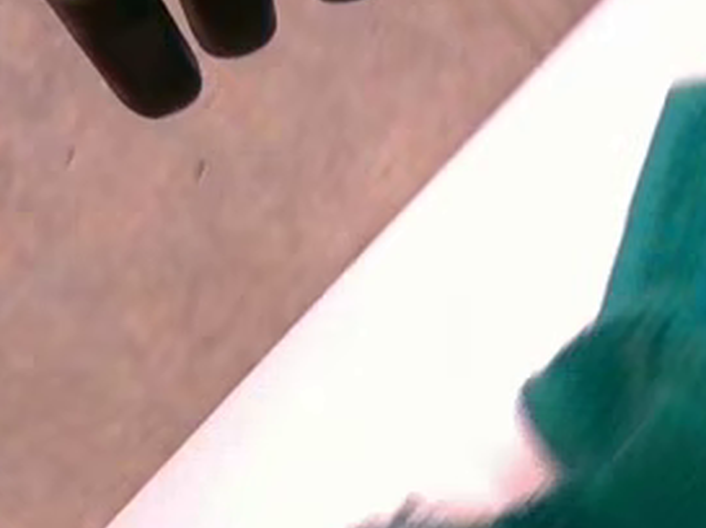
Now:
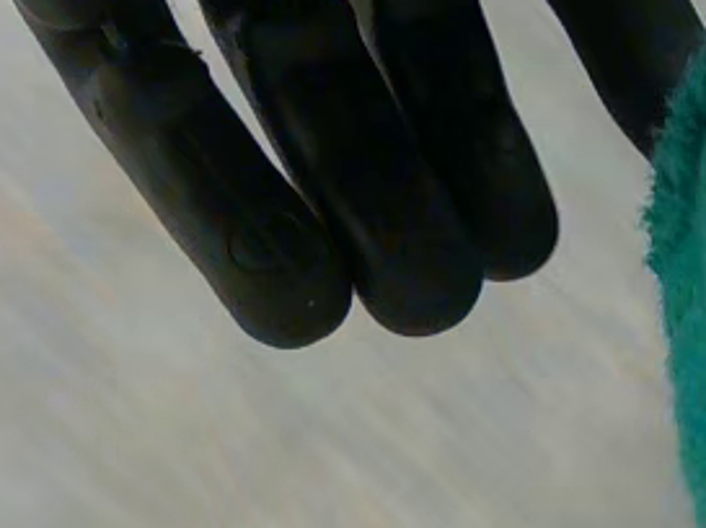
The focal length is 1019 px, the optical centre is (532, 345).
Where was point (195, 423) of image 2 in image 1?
out of view
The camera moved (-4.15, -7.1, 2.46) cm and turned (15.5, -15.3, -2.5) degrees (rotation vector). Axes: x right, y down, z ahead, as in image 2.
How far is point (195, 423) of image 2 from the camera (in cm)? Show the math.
In image 1: out of view, so can't triangulate
Depth by eye ≈ 53.5 cm
